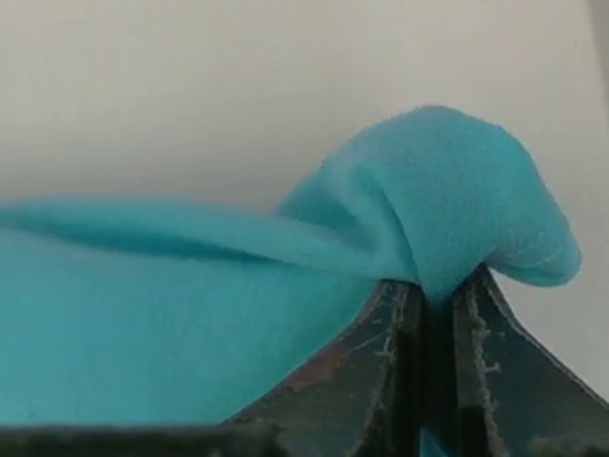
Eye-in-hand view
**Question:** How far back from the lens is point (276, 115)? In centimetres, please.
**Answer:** 37.6 cm

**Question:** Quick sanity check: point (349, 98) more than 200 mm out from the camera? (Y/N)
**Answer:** Y

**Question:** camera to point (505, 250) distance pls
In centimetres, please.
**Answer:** 13.7 cm

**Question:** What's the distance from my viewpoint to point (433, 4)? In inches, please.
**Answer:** 14.5 in

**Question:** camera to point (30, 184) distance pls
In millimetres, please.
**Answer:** 399 mm

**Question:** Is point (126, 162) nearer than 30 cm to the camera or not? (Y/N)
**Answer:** N

